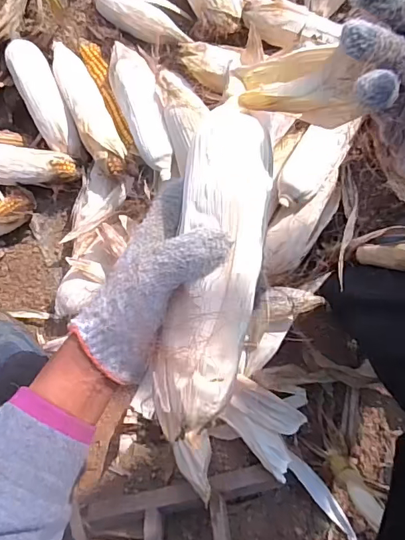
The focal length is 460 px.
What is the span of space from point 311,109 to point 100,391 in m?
0.237

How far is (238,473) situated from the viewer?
72.8 centimetres

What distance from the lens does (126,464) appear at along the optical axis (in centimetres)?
77.9

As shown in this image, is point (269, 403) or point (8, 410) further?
point (269, 403)

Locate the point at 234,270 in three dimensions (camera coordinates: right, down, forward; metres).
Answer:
(0.019, -0.001, 0.292)

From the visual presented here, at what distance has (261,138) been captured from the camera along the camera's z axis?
0.956 feet

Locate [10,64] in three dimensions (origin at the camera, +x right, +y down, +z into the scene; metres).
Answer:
(-0.311, -0.333, 0.687)

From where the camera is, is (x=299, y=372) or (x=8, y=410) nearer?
(x=8, y=410)

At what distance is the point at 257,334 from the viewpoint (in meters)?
0.696

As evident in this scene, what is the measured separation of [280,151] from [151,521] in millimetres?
578

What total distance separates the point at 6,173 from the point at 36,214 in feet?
0.275

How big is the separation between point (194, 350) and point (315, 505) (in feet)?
1.912

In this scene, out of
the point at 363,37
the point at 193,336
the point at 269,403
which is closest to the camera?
the point at 363,37

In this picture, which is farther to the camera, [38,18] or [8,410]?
[38,18]

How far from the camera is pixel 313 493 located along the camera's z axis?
75.2 centimetres

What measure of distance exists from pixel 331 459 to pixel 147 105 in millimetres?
587

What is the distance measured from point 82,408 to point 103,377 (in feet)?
0.080

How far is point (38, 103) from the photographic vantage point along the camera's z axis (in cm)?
69.0

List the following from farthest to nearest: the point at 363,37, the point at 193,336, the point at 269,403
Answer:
the point at 269,403 → the point at 193,336 → the point at 363,37

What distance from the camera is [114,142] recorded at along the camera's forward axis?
0.675 m

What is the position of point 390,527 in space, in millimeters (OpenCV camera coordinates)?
(157, 216, 431)

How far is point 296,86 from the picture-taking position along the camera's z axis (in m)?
0.279

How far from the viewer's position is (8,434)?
0.937ft
